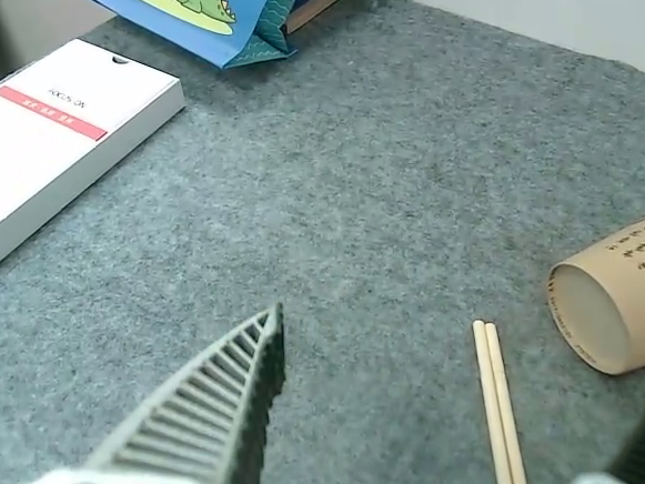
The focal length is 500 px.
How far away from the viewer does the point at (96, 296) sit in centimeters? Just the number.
26.0
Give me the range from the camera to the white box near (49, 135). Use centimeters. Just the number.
30.4
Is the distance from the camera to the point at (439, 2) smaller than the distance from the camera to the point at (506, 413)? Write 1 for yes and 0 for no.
0
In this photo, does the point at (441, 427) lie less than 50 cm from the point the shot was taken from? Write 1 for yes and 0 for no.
1
